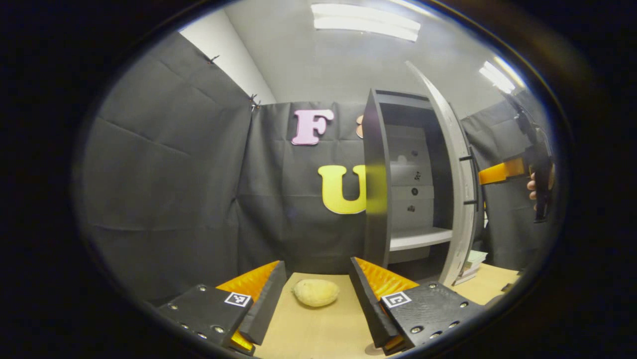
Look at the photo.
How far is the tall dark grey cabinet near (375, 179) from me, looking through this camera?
About 58.2 centimeters.
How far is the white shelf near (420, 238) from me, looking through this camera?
About 45.9 centimeters.
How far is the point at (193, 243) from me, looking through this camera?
About 50.5 centimeters.
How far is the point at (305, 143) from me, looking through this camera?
About 100.2 centimeters.
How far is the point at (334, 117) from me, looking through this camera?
About 108.2 centimeters.
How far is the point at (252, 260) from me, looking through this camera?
About 83.7 centimeters.
